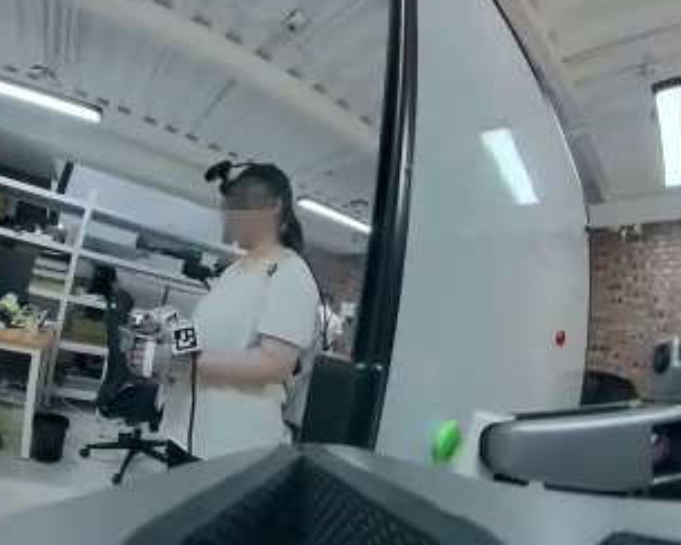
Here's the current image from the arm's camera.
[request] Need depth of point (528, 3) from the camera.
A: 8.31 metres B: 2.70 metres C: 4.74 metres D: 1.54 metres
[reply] D
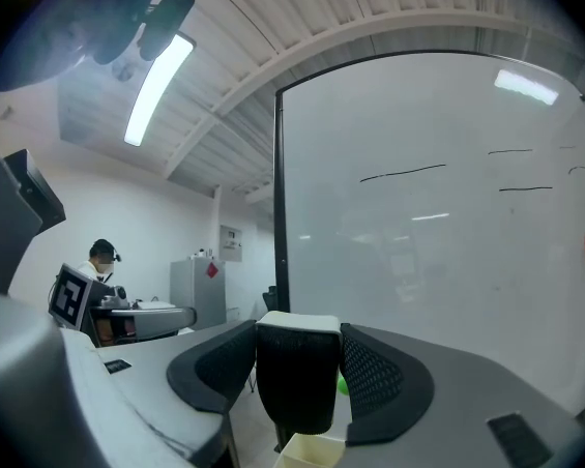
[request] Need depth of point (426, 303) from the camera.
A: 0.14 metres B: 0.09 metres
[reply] A
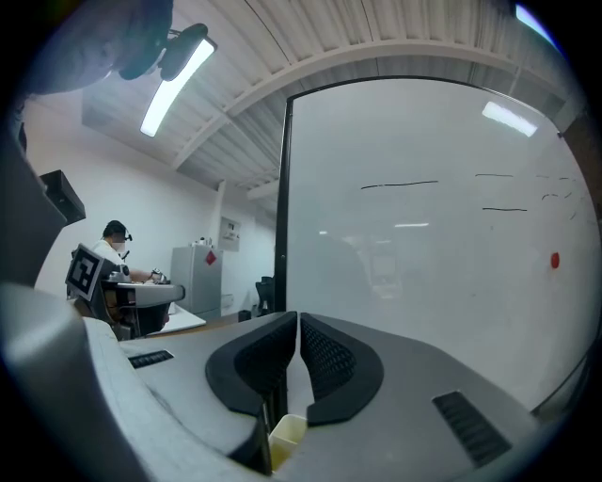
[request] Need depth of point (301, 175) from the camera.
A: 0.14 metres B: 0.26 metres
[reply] B
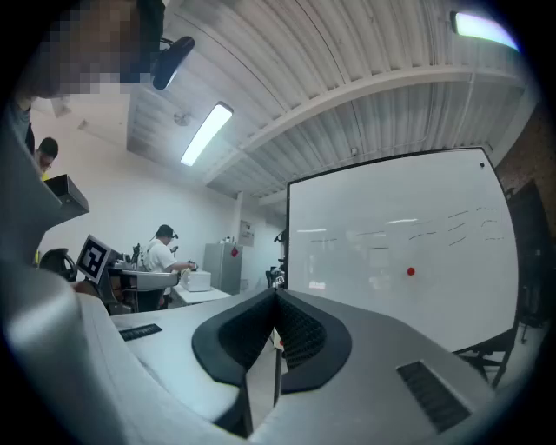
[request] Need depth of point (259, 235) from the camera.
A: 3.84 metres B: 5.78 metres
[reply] A
